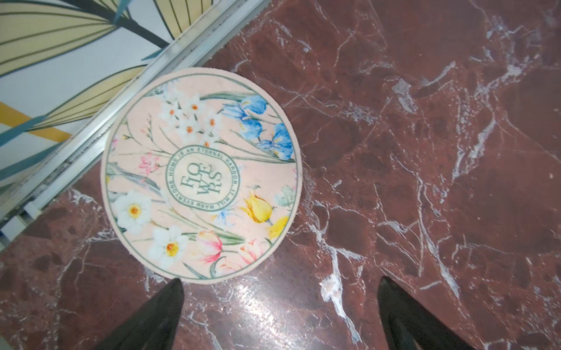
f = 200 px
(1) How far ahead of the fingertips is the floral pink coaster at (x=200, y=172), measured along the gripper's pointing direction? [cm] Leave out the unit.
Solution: 9.5
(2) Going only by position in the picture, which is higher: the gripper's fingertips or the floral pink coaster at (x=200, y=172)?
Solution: the floral pink coaster at (x=200, y=172)
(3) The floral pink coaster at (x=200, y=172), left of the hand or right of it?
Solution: left
